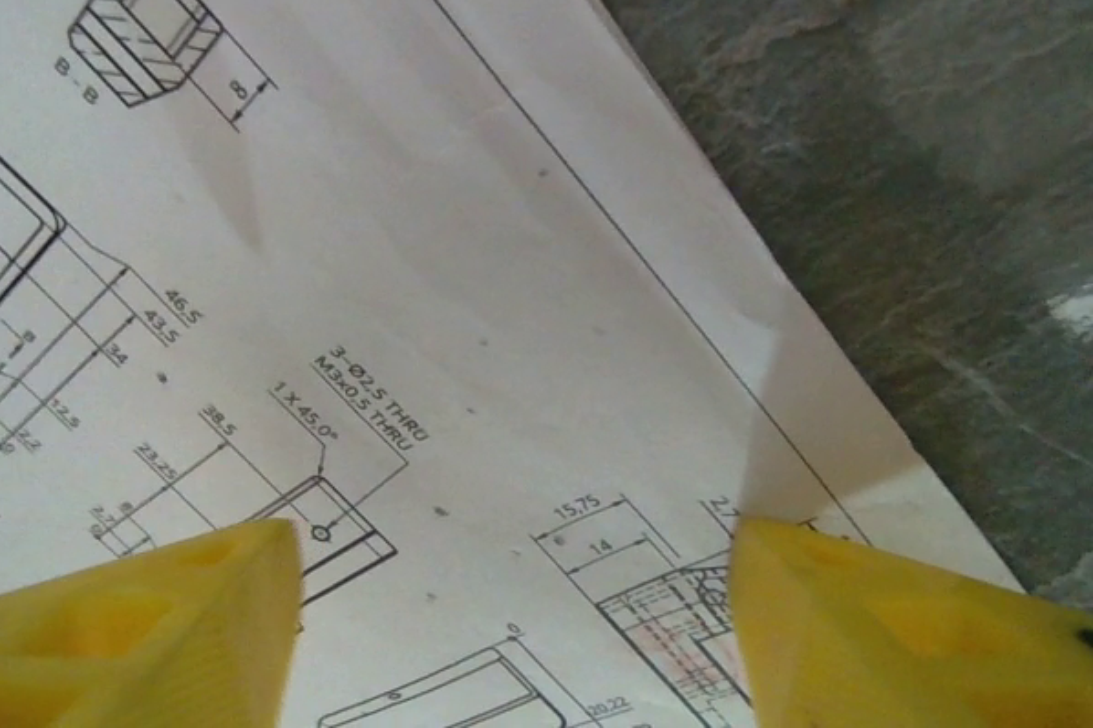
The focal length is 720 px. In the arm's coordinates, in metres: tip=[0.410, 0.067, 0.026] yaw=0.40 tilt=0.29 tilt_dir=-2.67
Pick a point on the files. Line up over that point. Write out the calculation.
Files: at (381, 216)
Where the gripper would land: (531, 517)
Offset right in the picture ≈ -0.018 m
Offset up in the picture ≈ 0.043 m
Picture right, in the arm's axes = (cos(yaw), sin(yaw)) = (cos(0.40), sin(0.40)) = (0.921, 0.389)
Picture up, in the arm's axes = (-sin(yaw), cos(yaw)) = (-0.389, 0.921)
Move = offset right · picture right + offset up · picture up = -0.018 · (0.921, 0.389) + 0.043 · (-0.389, 0.921) = (-0.033, 0.033) m
Goal = tip + move = (0.410, 0.067) + (-0.033, 0.033) = (0.377, 0.100) m
Distance to move = √((-0.033)² + 0.033²) = 0.047 m
Already lined up (within 0.02 m)? 0.047 ≥ 0.02, so no
